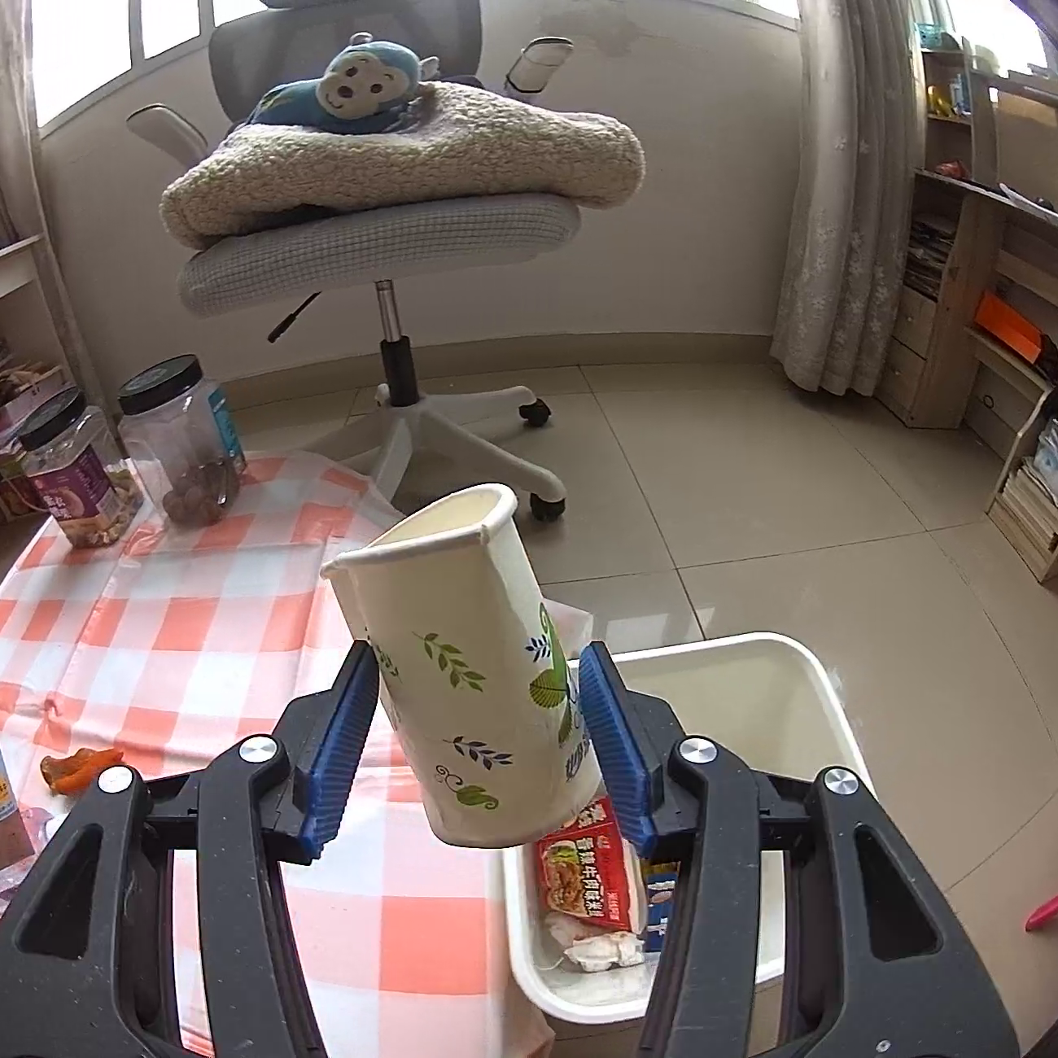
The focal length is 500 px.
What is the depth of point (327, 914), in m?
0.200
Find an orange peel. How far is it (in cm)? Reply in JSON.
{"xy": [80, 766], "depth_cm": 24.1}
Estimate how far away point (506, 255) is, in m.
0.484
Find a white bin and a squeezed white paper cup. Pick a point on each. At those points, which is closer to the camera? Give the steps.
White bin: at (808, 701), depth ≈ 27.7 cm
Squeezed white paper cup: at (474, 676), depth ≈ 10.5 cm
Compare the depths: 10.5 < 27.7
Closer to the camera: squeezed white paper cup
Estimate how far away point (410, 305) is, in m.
1.172
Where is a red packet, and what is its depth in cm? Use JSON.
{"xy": [584, 872], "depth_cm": 34.2}
